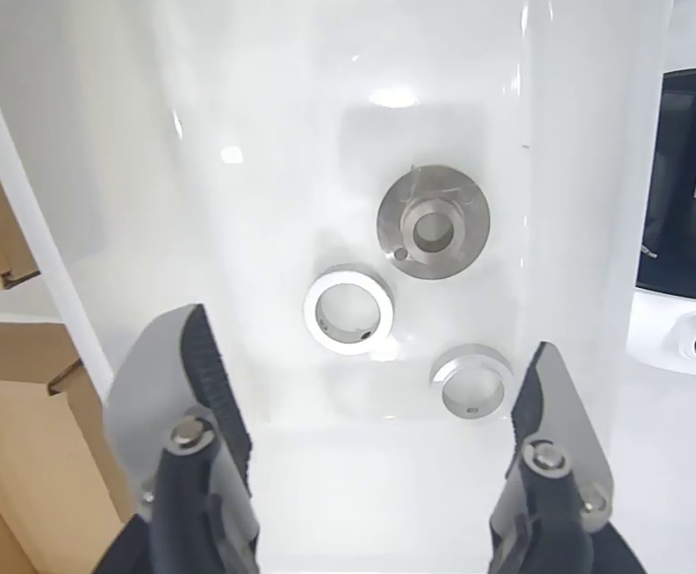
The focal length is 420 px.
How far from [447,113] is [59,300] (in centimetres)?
25.2

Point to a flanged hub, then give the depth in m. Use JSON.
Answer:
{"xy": [433, 222], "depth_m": 0.214}

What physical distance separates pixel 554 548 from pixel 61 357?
10.13 inches

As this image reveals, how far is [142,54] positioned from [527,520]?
0.825 feet

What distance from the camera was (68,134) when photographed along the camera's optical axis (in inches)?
9.27

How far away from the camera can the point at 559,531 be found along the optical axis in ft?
0.221

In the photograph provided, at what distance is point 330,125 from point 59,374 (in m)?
0.188

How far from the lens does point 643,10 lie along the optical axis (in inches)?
7.03

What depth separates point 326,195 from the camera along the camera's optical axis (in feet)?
0.744

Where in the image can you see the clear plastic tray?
(217, 6)

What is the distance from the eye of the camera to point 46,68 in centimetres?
22.4

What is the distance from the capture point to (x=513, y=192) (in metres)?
0.212

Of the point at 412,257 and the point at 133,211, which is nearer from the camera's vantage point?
the point at 412,257

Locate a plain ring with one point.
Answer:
[348, 309]

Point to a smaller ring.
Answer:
(471, 380)

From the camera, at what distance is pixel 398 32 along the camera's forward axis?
19.8 cm

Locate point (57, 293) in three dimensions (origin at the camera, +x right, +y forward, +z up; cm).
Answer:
(-18.0, 26.5, -0.4)

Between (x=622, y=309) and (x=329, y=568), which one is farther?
(x=329, y=568)

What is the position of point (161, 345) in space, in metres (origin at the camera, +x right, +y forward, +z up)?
(-0.049, 0.111, -0.015)

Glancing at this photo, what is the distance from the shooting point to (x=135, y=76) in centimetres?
22.2

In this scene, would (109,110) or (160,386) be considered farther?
(109,110)
